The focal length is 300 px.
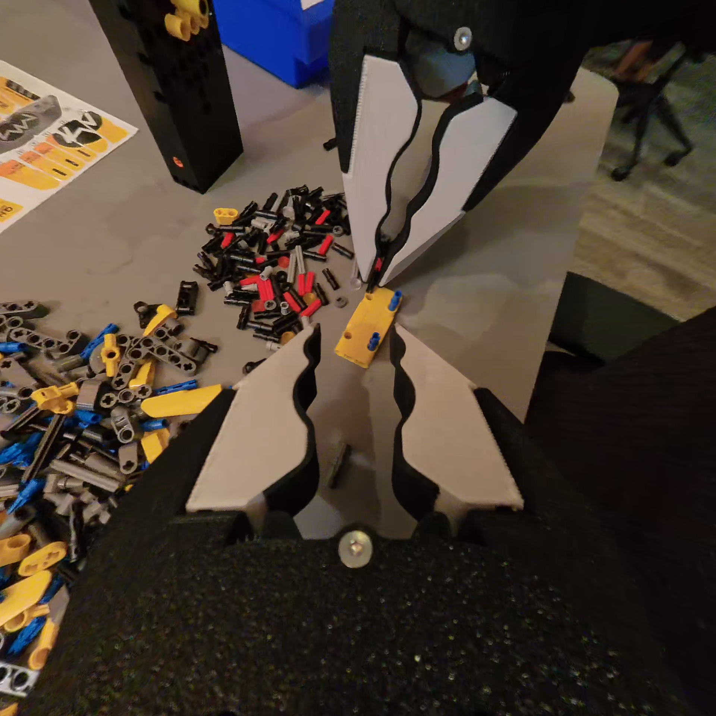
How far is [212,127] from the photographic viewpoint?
201 mm

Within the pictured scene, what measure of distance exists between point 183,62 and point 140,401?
0.605ft

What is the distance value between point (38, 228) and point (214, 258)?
110 mm

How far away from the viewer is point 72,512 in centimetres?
13.3

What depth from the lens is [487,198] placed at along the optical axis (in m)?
0.26

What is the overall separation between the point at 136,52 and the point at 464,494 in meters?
0.24

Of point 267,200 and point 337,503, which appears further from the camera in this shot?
point 267,200

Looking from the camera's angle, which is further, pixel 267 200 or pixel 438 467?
pixel 267 200

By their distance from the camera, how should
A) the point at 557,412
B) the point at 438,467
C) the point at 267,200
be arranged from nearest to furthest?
the point at 438,467 < the point at 557,412 < the point at 267,200

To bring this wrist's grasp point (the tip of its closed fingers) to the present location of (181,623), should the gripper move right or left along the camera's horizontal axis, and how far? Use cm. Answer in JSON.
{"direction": "left", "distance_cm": 2.6}

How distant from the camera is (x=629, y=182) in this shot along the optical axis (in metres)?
1.47

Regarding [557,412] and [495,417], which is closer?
[495,417]

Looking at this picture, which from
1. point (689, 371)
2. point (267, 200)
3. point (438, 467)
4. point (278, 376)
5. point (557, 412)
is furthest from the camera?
point (267, 200)

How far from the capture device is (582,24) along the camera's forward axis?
0.10 meters

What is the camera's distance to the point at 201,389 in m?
0.16

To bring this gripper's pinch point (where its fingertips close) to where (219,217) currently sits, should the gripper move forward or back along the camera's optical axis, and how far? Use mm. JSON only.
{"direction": "forward", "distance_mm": 53}

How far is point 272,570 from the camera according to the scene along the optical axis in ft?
0.16

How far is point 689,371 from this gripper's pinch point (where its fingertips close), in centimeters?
17.4

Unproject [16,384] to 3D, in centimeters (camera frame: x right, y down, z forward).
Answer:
(-17.2, 1.3, 15.1)

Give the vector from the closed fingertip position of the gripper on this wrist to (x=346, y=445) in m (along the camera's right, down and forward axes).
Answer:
(-0.006, 0.062, 0.011)

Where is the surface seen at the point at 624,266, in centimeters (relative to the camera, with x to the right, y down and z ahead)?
(112.4, -38.8, 126.7)

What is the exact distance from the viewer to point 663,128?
5.522 ft

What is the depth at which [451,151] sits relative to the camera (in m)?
0.13

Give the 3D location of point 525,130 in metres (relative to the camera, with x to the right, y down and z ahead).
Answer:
(0.068, -0.093, 0.123)

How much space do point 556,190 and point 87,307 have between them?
0.38 meters

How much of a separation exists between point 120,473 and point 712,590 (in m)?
0.24

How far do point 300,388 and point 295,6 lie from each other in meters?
0.29
